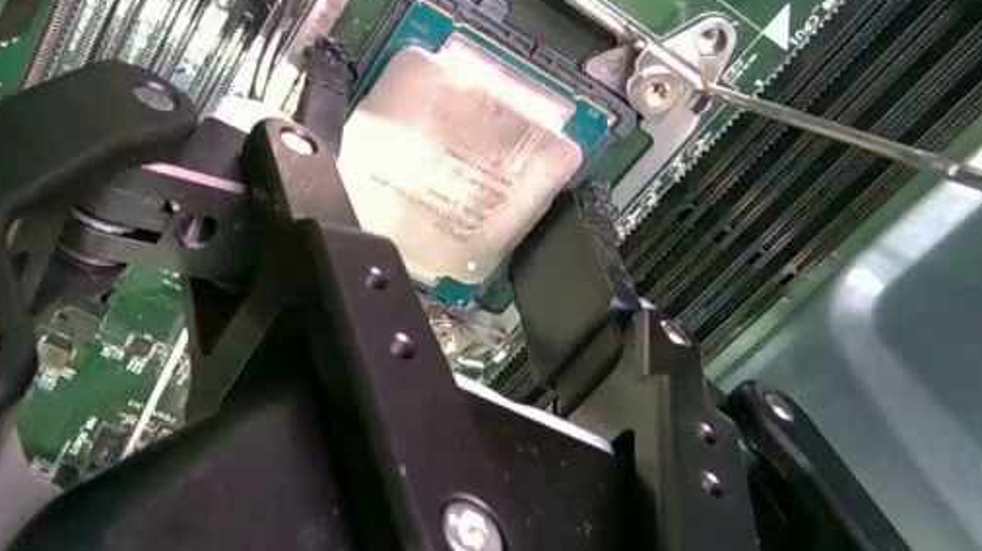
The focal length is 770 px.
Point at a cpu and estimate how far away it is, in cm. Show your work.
Position in the image: (466, 165)
Edge pixels: (360, 99), (542, 214)
Size in pixels = √((542 - 360)² + (214 - 99)²) = 215 px
Physical size ≈ 4.3 cm
Distance from the camera = focal length · physical size / size in pixels = 770 · 4.3 / 215 = 15.4 cm
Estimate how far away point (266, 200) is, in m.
0.102
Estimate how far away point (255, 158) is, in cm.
11.0
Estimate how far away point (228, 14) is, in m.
0.138
